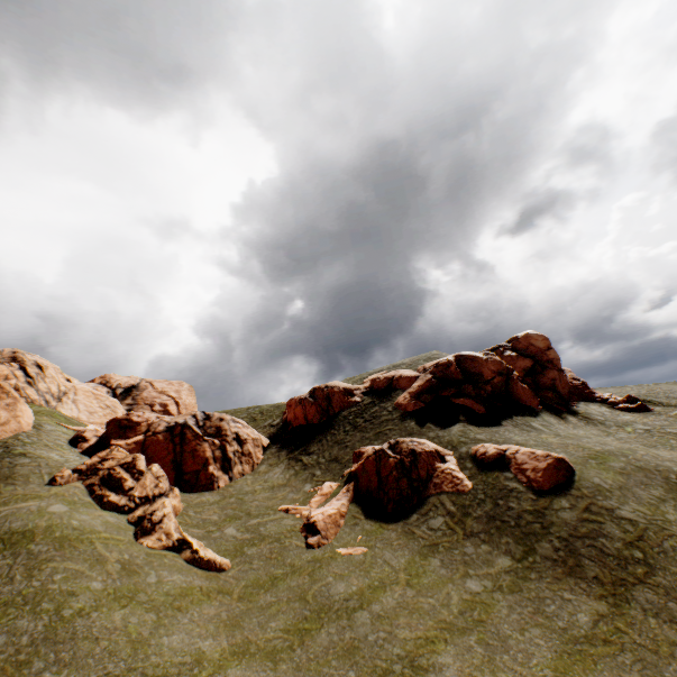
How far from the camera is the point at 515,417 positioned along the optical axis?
27.1 meters

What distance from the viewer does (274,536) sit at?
63.3 ft

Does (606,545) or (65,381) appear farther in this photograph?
(65,381)

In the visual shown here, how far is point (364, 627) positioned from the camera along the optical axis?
511 inches

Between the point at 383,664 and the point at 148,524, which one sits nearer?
the point at 383,664

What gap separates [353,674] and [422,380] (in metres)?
21.6

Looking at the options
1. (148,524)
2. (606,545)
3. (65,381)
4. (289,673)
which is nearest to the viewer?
(289,673)

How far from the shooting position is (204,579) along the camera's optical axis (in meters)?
15.3

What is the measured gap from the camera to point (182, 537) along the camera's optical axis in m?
17.5

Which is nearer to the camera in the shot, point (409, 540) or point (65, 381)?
point (409, 540)

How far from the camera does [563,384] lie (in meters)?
36.9

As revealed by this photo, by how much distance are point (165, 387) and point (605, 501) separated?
61.1 meters

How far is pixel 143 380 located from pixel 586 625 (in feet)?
211

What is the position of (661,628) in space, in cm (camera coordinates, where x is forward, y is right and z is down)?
(1184, 1048, 943)

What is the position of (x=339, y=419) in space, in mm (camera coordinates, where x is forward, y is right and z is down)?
(32444, 105, 7401)

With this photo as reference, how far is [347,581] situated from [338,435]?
1499cm

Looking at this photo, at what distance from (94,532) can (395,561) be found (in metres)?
13.5

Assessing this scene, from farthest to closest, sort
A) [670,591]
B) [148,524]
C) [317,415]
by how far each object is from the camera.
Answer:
[317,415] > [148,524] > [670,591]

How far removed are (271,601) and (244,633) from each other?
5.92 feet

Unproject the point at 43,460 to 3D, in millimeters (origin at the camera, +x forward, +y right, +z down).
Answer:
(21521, -17858, 7477)

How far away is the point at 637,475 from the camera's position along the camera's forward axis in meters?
19.2

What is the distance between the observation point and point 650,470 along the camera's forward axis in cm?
1953

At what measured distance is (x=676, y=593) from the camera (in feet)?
42.2
